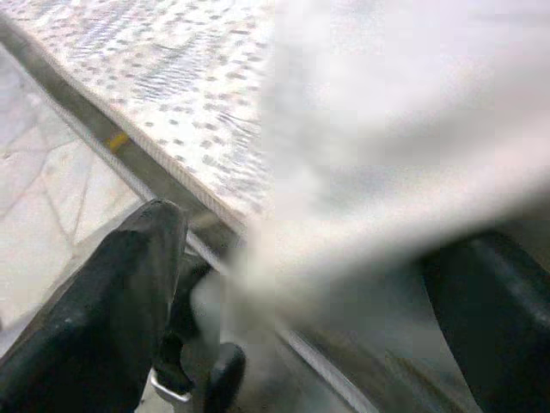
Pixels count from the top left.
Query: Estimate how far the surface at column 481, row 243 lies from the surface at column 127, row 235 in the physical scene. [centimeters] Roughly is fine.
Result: 7 centimeters
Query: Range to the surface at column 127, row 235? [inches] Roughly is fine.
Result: 3 inches
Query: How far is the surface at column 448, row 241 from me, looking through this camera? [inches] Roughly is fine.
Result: 3 inches
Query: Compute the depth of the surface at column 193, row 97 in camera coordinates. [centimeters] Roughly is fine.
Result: 31 centimeters
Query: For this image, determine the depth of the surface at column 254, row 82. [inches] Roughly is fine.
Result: 12 inches
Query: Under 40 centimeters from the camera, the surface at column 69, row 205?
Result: no
